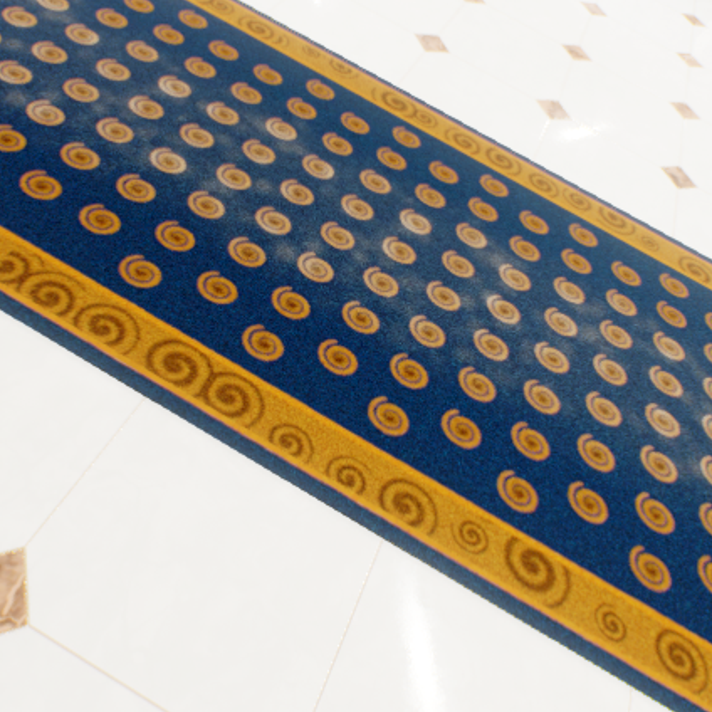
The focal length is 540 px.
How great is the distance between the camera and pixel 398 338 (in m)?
1.81

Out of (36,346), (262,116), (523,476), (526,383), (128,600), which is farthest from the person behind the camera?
(262,116)

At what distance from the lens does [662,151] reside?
2932 mm

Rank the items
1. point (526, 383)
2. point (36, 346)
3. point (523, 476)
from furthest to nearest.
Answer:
point (526, 383)
point (523, 476)
point (36, 346)

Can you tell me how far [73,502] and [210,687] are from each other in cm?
52

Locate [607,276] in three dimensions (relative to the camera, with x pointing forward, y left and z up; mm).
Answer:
(2280, -1051, 345)

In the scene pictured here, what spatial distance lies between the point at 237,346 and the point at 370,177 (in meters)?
0.97

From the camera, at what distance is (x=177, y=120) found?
6.48 ft

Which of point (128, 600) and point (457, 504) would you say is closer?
point (128, 600)

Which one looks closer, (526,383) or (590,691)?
(590,691)

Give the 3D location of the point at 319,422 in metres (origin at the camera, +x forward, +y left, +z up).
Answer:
(1.59, 0.11, -0.19)

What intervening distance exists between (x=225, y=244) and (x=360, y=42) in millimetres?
1544

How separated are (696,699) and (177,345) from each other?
1707mm

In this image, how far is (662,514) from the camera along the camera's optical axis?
5.92 feet

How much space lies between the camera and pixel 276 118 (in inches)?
84.4

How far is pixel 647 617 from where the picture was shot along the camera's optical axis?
1628mm

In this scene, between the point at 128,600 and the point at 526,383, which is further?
the point at 526,383

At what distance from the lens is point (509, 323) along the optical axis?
6.54 feet

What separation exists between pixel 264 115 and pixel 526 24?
2.11m

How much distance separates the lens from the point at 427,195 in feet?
7.18

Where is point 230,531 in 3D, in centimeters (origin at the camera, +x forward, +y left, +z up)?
(140, 32, -44)

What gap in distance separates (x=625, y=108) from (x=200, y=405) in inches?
117

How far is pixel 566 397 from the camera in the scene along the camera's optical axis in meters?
1.91
